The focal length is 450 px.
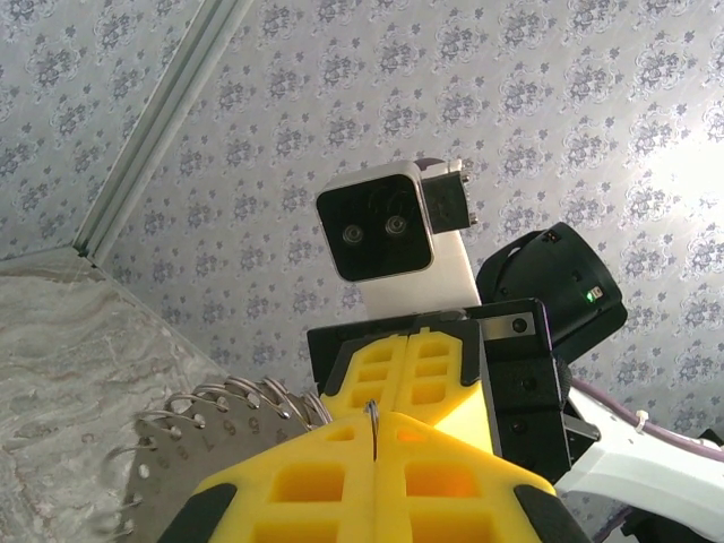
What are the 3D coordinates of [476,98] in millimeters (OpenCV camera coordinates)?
(155, -246, 628)

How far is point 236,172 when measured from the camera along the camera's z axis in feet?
2.368

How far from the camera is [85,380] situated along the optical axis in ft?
1.848

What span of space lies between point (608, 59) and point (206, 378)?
2.430 feet

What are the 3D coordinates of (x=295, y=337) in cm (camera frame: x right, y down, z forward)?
(-12.5, 11.4, 77.5)

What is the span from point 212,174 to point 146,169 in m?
0.114

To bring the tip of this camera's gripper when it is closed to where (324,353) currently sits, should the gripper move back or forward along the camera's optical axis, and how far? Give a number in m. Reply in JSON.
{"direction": "forward", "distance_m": 0.099}

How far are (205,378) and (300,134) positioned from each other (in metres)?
0.412

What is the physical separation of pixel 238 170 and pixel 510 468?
2.363 ft

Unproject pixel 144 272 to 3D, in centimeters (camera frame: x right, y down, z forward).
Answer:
(-40.4, 0.0, 79.9)

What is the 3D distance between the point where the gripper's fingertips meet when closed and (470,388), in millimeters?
44

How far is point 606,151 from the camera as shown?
0.612m

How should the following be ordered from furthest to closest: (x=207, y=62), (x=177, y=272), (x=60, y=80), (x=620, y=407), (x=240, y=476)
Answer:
1. (x=177, y=272)
2. (x=207, y=62)
3. (x=60, y=80)
4. (x=620, y=407)
5. (x=240, y=476)

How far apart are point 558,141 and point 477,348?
0.568 m

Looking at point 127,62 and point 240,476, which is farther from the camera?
point 127,62

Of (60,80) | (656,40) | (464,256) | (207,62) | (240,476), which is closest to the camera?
(240,476)

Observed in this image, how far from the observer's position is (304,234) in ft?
2.386

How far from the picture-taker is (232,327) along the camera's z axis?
79.3 cm

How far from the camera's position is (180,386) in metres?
0.656

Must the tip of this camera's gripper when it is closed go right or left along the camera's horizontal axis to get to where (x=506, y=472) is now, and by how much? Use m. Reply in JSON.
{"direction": "right", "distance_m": 0.020}

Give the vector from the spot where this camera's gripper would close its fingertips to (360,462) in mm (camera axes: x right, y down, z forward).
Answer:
(-2, -5, -23)

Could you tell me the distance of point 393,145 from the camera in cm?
66.6

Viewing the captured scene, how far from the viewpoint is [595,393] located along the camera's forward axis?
338 millimetres

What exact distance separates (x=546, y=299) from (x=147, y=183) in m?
0.719

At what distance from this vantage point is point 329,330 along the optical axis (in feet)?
0.629

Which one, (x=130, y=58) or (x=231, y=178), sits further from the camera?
(x=231, y=178)

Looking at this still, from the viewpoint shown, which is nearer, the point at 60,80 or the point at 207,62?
the point at 60,80
